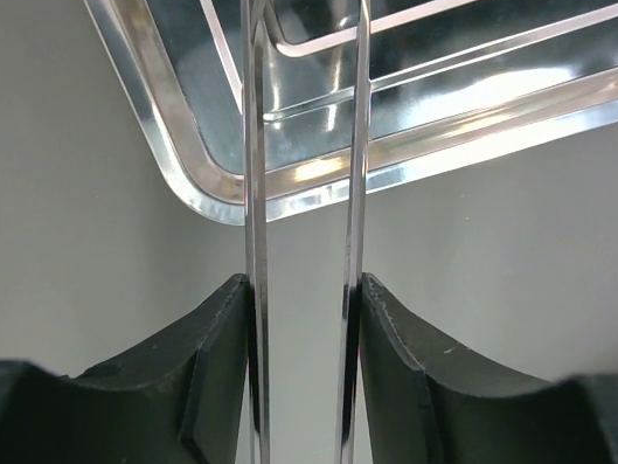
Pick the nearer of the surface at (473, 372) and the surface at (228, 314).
the surface at (473, 372)
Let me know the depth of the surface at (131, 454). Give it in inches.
2.2in
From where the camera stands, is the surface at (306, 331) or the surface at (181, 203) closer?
the surface at (181, 203)
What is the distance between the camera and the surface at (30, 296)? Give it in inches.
9.4in
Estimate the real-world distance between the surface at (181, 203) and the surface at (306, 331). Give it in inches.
3.8in
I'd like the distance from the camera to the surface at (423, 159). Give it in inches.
7.9in
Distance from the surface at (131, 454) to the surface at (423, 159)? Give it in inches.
6.8in
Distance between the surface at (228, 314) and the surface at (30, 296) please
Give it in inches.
7.3in
